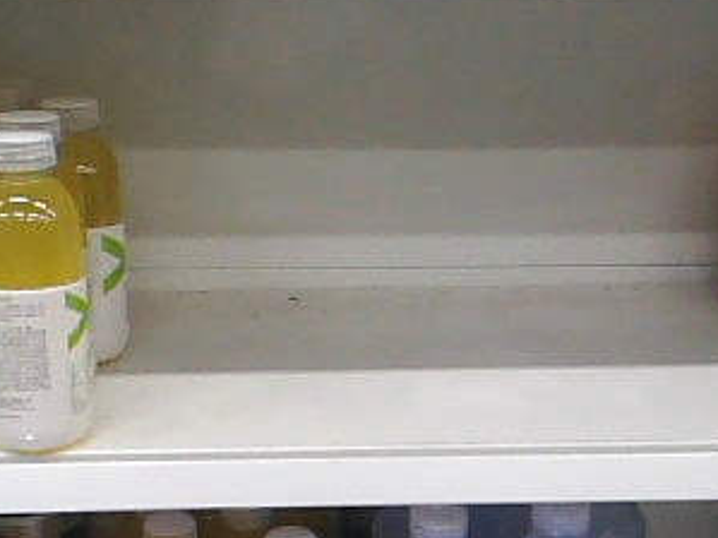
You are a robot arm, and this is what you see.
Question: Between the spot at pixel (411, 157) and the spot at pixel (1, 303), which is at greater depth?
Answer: Of the spot at pixel (411, 157) and the spot at pixel (1, 303), the one farther from the camera is the spot at pixel (411, 157).

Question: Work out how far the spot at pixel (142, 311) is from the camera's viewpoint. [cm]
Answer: The depth at the spot at pixel (142, 311) is 93.3 centimetres.

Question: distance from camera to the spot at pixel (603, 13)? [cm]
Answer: The z-distance from the camera to the spot at pixel (603, 13) is 96.1 centimetres.

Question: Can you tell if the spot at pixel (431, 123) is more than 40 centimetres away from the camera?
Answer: Yes.

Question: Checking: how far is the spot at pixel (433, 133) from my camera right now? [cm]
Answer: The spot at pixel (433, 133) is at a depth of 97.6 centimetres.

